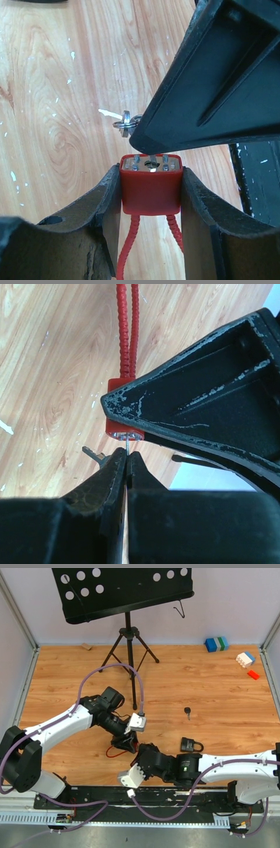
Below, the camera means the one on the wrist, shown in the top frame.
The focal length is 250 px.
Please compute the straight-line distance between the red lock at (151, 192) and the point at (90, 50).
About 0.173 metres.

how much behind the point at (224, 96) is the point at (32, 181)
About 0.139 metres.

Estimate the real-world distance between the point at (1, 26) and the point at (75, 53).
About 0.070 metres.

